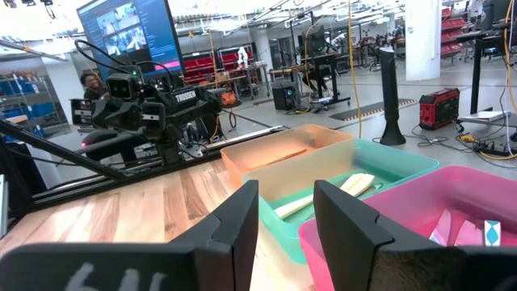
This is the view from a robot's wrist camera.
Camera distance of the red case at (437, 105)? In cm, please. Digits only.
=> 295.1
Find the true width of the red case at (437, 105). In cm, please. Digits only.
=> 46.9
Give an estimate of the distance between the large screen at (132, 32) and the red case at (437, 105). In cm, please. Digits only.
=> 310.0
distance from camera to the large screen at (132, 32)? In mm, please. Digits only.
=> 1341
